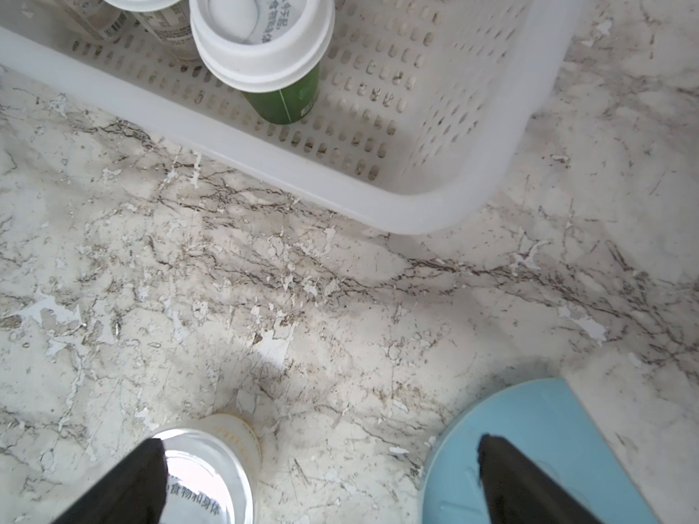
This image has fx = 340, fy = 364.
The white perforated basket located at (432, 211) is positioned to the gripper's right.
For a straight-on approach to the light blue dustpan located at (565, 466), shift the end effector 5.9 in to the right and 4.2 in down.
Per the wrist feed, pointing the jaws at the white perforated basket located at (432, 211) needs a move up.
Along the gripper's pointing direction, the white perforated basket located at (432, 211) lies ahead of the fingertips by 2.3 in.
Along the camera's viewing axis, the light blue dustpan located at (565, 466) is 8.2 in out.
